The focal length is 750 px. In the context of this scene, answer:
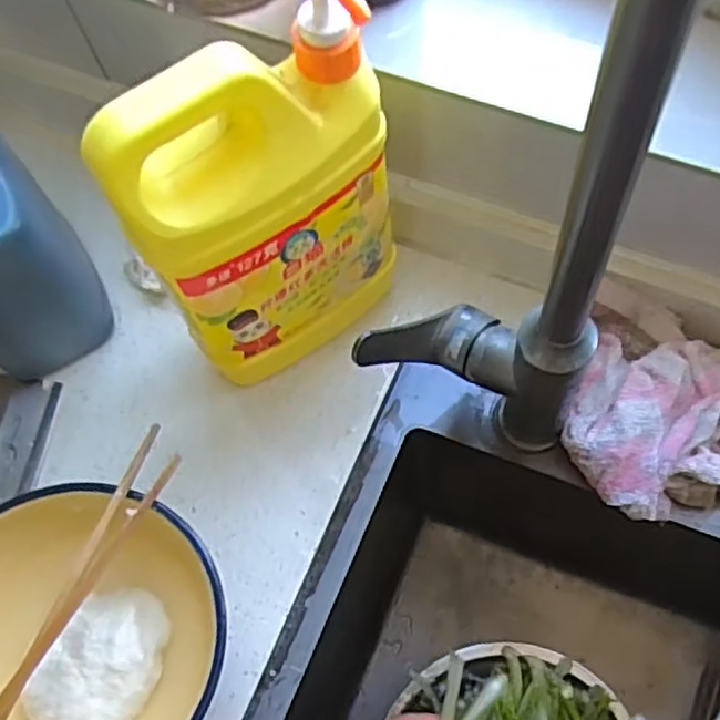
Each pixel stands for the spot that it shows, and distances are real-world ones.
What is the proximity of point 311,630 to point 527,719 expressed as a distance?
214 millimetres

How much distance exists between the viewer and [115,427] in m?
0.521

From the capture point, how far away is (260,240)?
15.58 inches

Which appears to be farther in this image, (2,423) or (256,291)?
(2,423)

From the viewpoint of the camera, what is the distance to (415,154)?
0.513 metres

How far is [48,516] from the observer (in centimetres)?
43.3

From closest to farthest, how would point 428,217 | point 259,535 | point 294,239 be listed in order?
point 294,239
point 259,535
point 428,217

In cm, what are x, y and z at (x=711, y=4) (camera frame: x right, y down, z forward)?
(21.0, -20.9, 45.7)

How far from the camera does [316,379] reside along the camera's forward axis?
0.519 m

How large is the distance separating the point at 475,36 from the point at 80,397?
363mm

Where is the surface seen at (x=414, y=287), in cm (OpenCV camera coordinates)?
(4.0, -5.0, 54.3)

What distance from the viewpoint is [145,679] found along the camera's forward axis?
16.49 inches

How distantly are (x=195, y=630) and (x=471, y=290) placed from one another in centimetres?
29.8

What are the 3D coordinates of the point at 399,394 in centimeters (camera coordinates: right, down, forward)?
(2.8, 2.6, 51.8)

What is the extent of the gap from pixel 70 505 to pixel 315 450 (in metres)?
0.150

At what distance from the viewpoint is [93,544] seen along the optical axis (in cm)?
41.1

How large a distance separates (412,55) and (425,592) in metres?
0.428

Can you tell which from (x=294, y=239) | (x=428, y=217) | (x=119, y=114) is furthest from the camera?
(x=428, y=217)

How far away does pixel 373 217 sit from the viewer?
45.7 cm

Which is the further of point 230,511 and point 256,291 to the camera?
point 230,511

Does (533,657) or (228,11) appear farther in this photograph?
(533,657)

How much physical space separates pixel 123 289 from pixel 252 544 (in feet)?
0.698

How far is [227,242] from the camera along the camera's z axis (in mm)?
383
